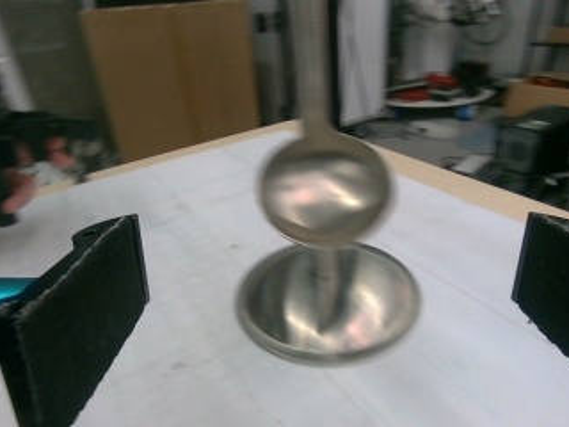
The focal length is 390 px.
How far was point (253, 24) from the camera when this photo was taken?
7.317 ft

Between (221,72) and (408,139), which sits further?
(408,139)

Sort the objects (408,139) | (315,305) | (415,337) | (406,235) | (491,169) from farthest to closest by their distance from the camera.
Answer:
(408,139), (491,169), (406,235), (315,305), (415,337)

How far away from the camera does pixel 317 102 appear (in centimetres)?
23.3

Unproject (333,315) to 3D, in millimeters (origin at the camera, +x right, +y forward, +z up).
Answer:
(35, 279, -74)

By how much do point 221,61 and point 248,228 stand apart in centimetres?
175.7

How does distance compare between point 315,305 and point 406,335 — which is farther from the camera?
point 315,305

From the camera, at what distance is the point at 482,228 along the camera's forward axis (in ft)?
1.225

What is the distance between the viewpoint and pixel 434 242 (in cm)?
36.0

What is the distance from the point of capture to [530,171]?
145.3cm

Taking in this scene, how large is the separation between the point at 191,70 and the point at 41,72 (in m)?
0.870

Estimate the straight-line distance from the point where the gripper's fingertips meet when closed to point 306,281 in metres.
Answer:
0.208

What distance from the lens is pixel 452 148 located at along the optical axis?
2.250 meters

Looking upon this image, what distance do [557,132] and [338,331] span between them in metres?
1.607

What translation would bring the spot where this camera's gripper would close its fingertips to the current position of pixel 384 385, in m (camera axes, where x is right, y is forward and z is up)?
(0.052, 0.123, -0.099)

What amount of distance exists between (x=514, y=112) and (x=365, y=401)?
2613 mm

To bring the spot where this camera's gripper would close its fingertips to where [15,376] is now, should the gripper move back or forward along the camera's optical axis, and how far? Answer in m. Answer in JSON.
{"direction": "back", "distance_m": 0.057}

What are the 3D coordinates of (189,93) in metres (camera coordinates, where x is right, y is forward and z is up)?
(-0.479, 1.952, 0.606)

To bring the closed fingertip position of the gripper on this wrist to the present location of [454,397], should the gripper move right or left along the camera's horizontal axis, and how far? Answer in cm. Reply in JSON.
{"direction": "right", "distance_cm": 8.9}

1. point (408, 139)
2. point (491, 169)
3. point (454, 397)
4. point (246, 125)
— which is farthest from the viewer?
point (408, 139)

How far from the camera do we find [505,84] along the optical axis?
2.739 meters

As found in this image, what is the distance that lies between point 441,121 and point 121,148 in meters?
2.086

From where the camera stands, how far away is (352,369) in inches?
9.77

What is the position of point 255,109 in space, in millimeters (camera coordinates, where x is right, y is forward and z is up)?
(-162, 2143, 577)

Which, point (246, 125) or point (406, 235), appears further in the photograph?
point (246, 125)

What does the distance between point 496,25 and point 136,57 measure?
261.8 centimetres

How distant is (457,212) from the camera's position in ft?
1.326
